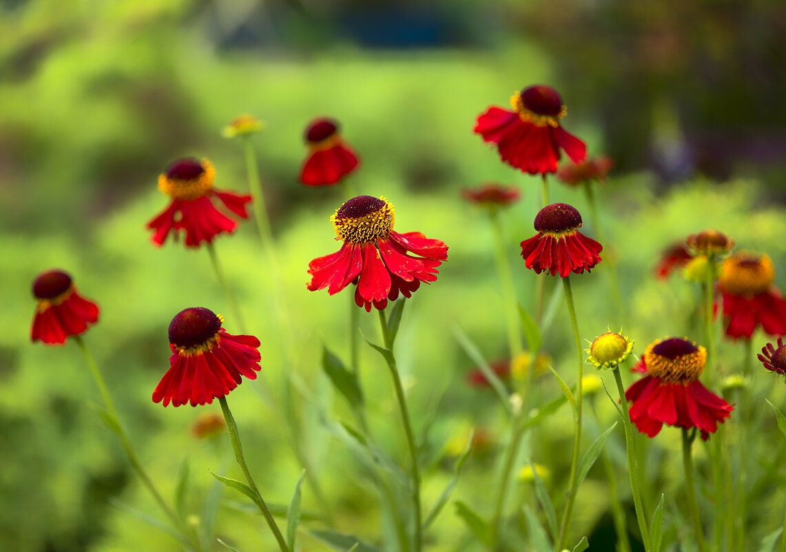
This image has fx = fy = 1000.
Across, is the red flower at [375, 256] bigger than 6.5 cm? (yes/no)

no

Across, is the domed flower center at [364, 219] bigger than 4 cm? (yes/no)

no

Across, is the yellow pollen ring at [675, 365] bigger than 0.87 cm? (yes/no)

yes

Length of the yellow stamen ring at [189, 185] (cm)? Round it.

About 2 cm, I think.

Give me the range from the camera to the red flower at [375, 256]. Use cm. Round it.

Close to 32 cm.

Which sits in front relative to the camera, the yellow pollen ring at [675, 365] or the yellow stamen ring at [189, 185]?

Closer: the yellow pollen ring

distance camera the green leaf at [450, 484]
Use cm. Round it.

Maybe 37 cm.

